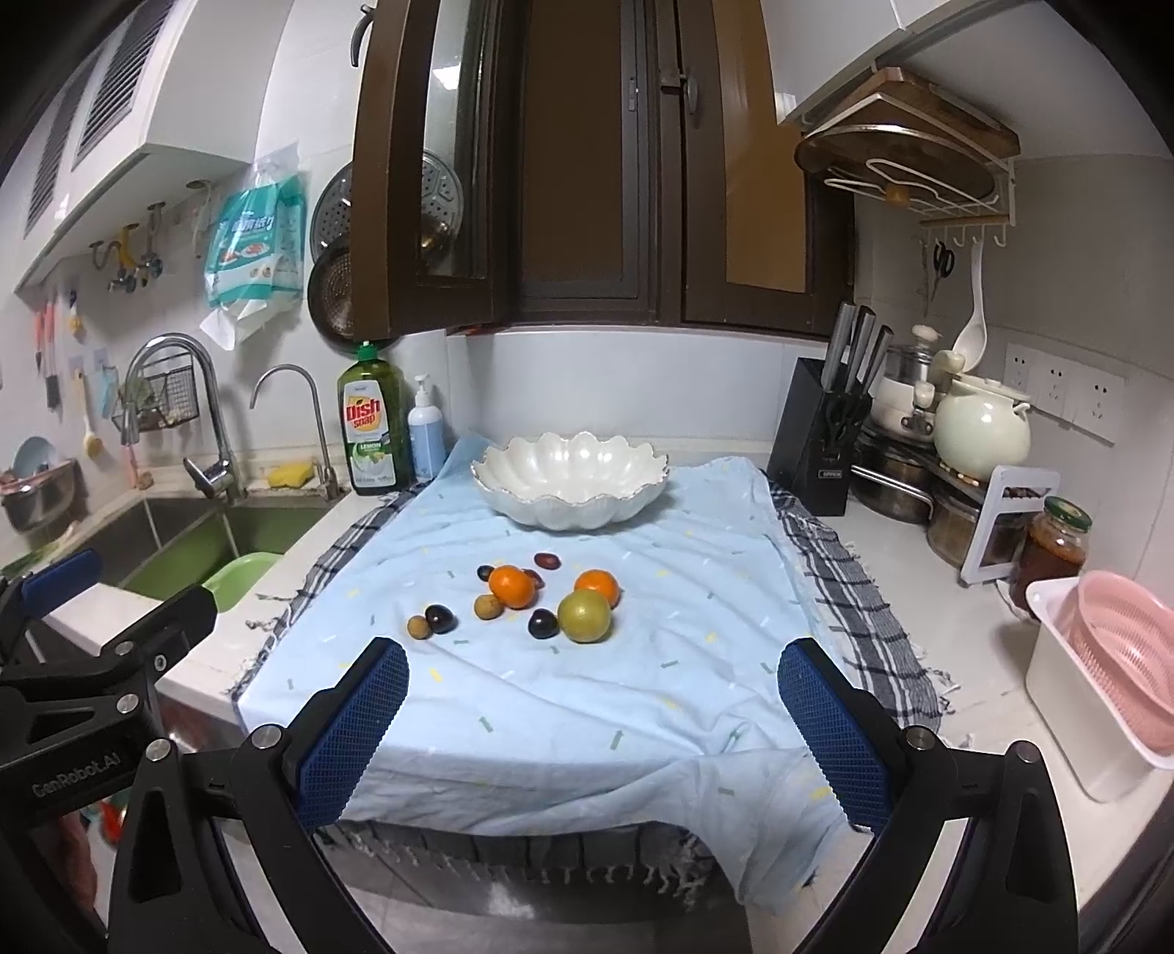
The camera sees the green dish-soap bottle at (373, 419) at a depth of 664 millimetres.
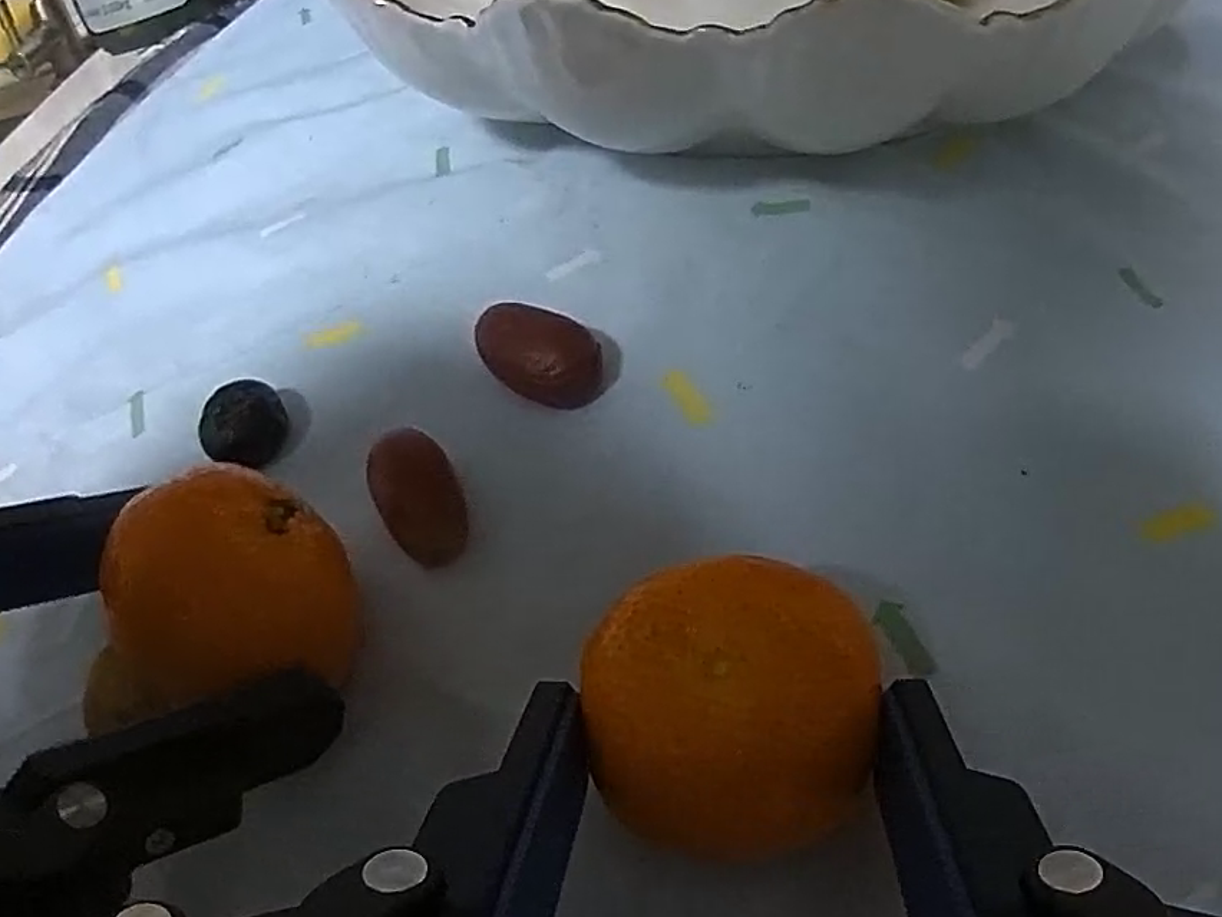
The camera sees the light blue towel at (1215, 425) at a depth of 166 millimetres.
